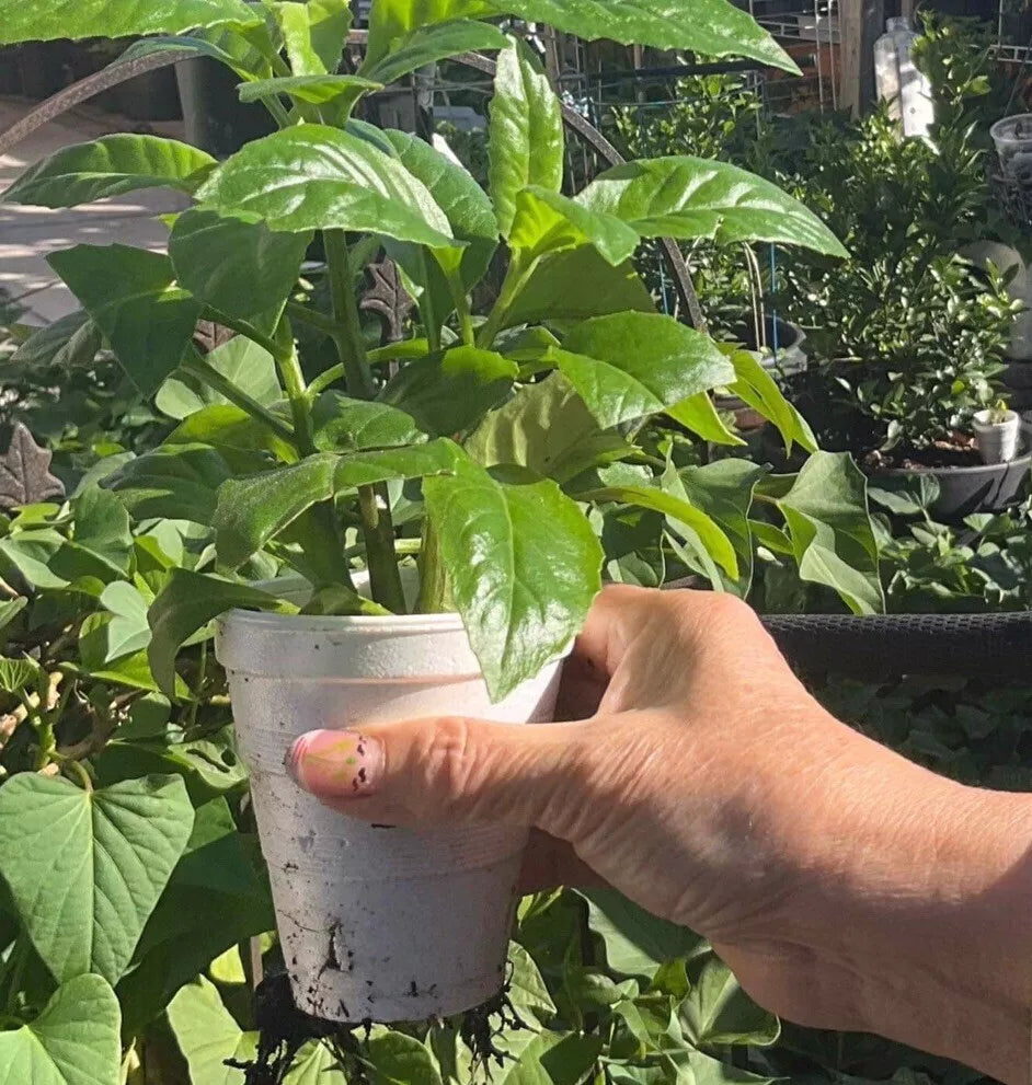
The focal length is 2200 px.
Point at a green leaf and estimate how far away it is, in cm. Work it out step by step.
Location: (704, 203)
Opposite edges: (591, 183), (840, 244)
Size in pixels = √((840 − 591)² + (244 − 183)²) = 256 px
Physical size ≈ 5.7 cm
Depth = focal length × physical size ÷ size in pixels = 2200 × 5.7 ÷ 256 = 49.0 cm
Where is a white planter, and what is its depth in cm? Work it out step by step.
Location: (351, 867)
Opposite edges: (331, 618), (416, 1018)
Size in pixels = √((416 − 331)² + (1018 − 618)²) = 409 px
Physical size ≈ 9.3 cm
Depth = focal length × physical size ÷ size in pixels = 2200 × 9.3 ÷ 409 = 50.0 cm
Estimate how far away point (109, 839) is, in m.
0.548
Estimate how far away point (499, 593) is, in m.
0.430
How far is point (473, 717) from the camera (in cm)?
48.2
